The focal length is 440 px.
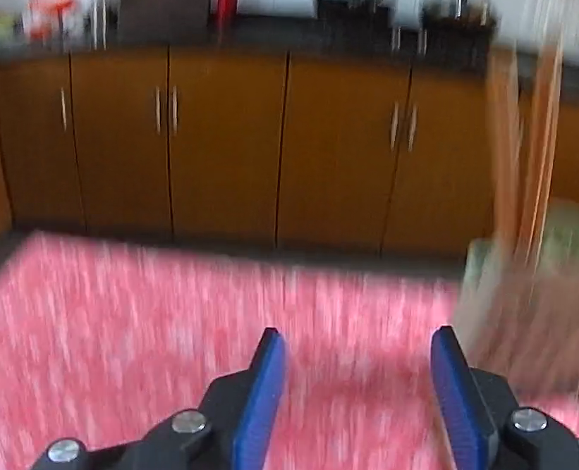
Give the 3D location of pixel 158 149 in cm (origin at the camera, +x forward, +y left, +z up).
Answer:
(137.6, 44.0, 28.0)

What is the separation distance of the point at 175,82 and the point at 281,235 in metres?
0.629

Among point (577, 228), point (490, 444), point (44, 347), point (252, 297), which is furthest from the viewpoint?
point (252, 297)

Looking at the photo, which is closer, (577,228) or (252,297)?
(577,228)

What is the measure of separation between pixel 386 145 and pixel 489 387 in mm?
1304

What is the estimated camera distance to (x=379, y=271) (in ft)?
4.969

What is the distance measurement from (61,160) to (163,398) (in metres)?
1.409

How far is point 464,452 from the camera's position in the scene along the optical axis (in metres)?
0.074

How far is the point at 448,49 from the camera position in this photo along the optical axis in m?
1.323

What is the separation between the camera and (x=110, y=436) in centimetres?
25.6

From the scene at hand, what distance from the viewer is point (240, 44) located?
1203 mm

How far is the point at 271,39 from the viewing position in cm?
128.3

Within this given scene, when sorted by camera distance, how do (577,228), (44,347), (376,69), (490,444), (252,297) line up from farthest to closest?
(376,69), (252,297), (44,347), (577,228), (490,444)

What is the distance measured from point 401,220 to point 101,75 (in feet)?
3.717

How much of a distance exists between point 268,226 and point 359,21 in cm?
77.1

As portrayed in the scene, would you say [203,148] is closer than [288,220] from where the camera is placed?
Yes

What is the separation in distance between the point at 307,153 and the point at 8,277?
3.530ft

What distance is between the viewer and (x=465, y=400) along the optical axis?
8.1 cm

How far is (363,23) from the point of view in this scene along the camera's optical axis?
134.0 centimetres

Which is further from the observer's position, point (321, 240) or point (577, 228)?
point (321, 240)

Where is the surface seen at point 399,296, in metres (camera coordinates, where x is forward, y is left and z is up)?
(0.408, -0.106, -0.060)

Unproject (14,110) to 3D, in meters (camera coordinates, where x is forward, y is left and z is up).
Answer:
(1.328, 1.041, 0.449)

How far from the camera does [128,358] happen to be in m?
0.321
